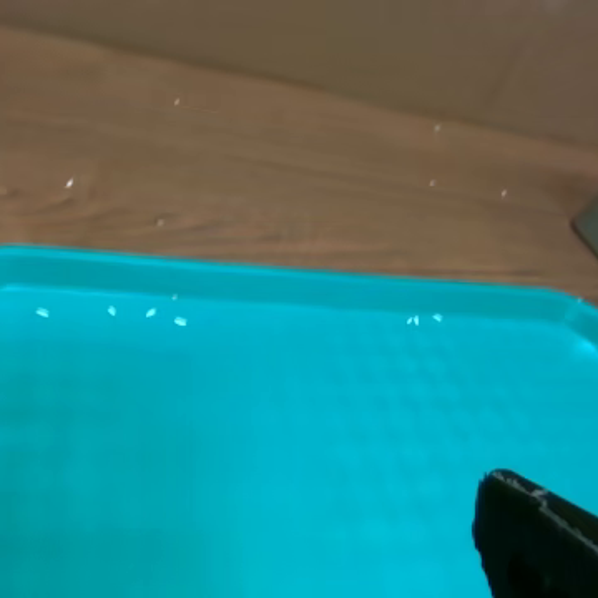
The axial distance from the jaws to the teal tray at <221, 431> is 12 cm.
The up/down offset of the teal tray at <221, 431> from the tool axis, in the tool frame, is 8 cm down.
